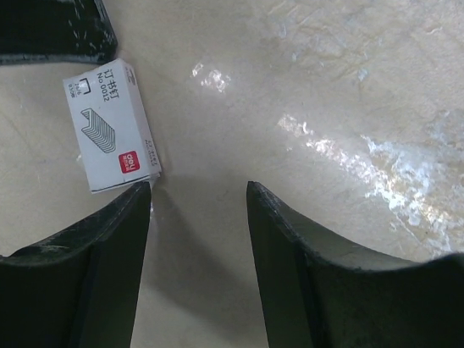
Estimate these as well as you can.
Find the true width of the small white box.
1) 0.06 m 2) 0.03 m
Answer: 2
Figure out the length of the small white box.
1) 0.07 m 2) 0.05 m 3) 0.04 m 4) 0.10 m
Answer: 2
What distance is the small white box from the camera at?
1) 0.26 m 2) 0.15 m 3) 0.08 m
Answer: 2
